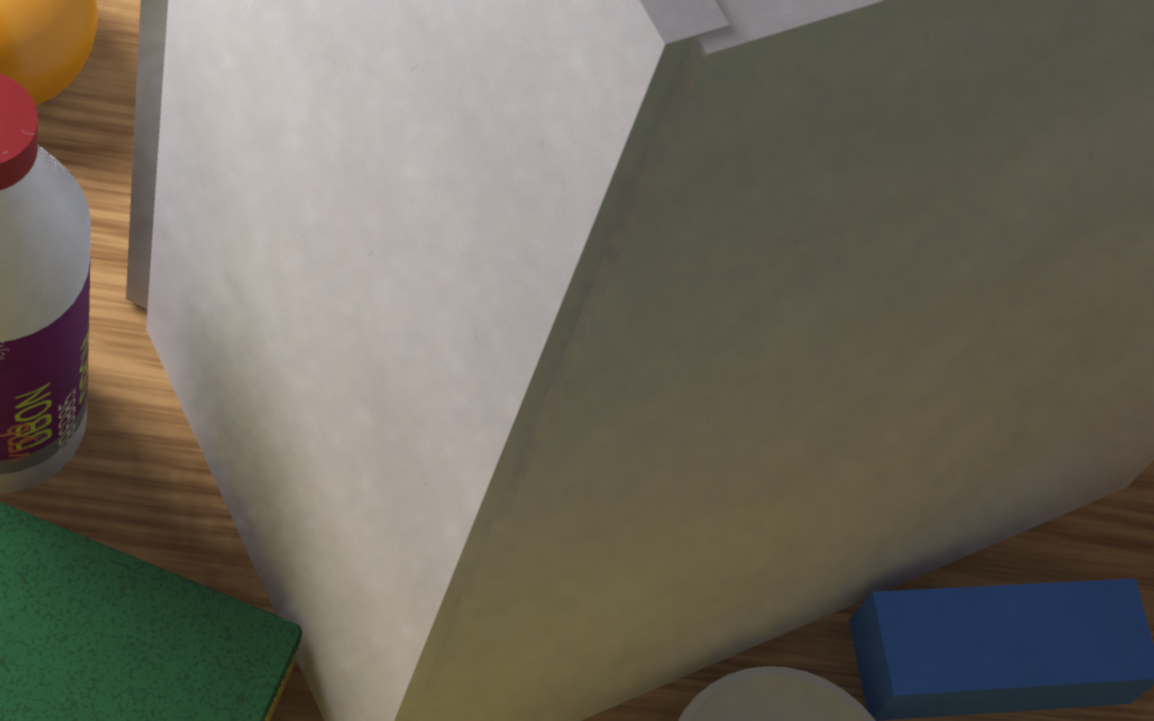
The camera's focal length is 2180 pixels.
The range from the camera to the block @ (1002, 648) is 0.715 m.
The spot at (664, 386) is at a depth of 0.458 m.
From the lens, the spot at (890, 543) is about 0.687 m away.
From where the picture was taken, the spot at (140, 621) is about 0.656 m away.
